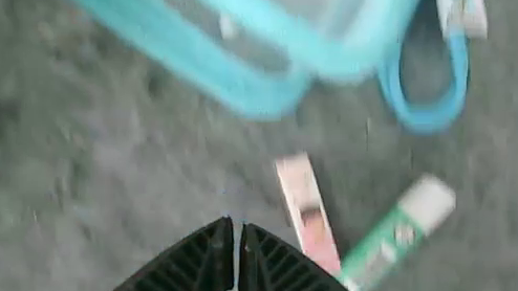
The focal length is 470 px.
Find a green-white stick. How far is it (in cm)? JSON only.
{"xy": [390, 228], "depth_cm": 22.3}
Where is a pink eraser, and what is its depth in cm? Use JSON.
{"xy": [303, 213], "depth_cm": 21.7}
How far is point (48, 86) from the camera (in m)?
0.210
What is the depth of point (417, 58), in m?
0.232
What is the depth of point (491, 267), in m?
0.248
